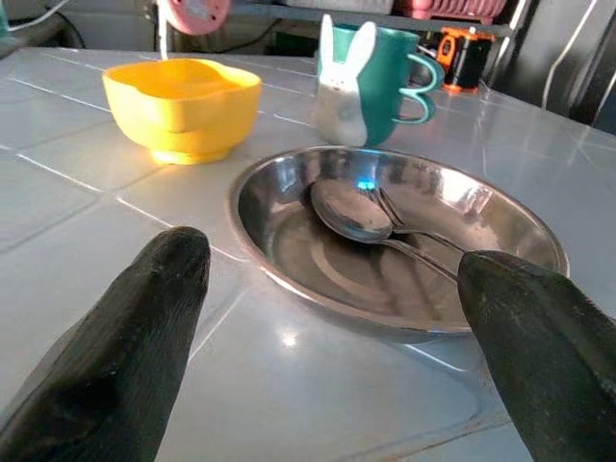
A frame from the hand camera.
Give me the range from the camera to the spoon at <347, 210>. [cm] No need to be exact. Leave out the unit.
23
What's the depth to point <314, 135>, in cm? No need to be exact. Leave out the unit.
37
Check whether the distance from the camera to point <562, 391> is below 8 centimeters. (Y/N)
Y
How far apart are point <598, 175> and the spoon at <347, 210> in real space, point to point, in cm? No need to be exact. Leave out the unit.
30
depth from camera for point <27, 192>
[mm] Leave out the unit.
237
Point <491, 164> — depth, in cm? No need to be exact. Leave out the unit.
37
